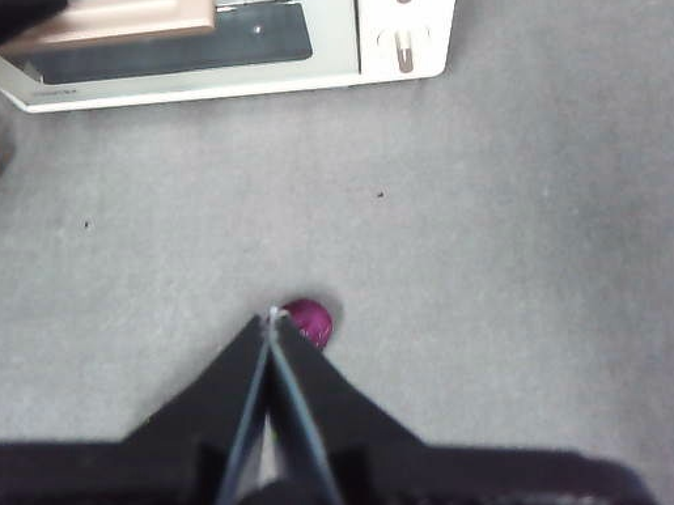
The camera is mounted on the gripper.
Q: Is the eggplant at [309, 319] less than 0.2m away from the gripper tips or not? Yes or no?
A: No
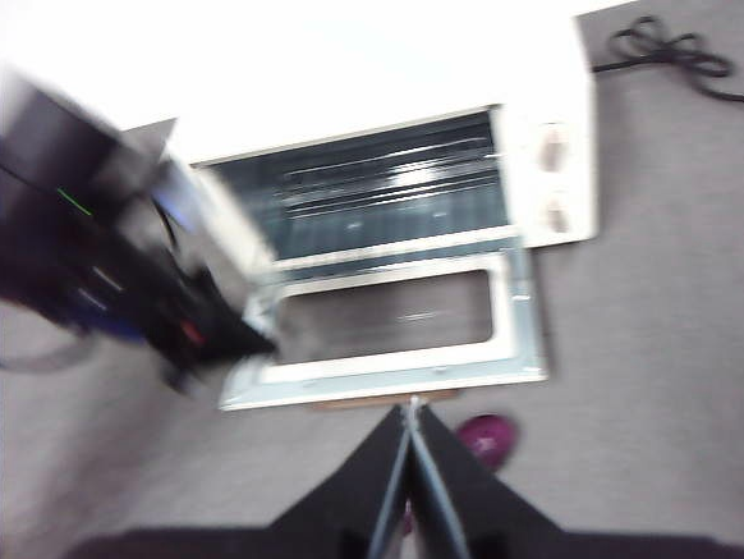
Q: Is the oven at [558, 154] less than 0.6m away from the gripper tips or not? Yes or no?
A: Yes
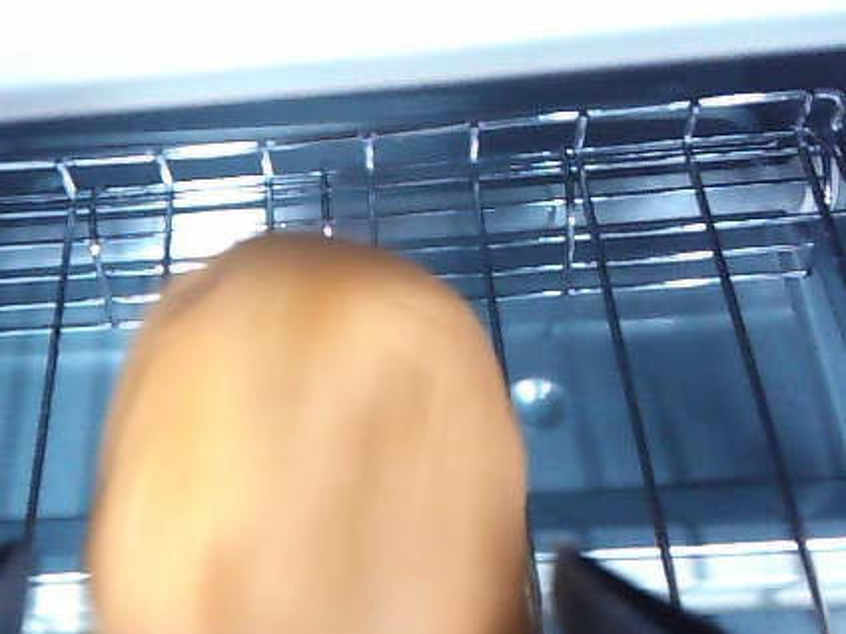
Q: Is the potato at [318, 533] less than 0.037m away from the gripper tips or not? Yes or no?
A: No
